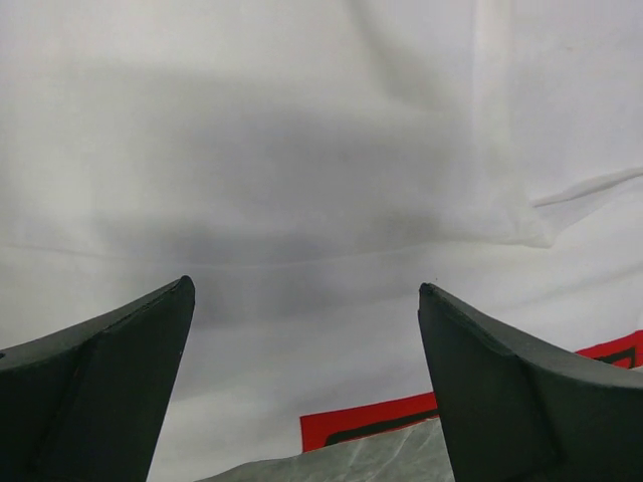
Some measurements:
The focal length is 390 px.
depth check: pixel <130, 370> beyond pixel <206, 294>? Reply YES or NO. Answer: NO.
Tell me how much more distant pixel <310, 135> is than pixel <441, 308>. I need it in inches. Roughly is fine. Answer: 2 in.
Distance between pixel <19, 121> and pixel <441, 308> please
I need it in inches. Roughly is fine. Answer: 6 in.
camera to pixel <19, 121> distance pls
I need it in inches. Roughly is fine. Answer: 5 in.
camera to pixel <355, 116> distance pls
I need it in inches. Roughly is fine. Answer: 7 in.
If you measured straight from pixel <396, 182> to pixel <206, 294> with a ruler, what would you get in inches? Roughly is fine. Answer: 4 in.
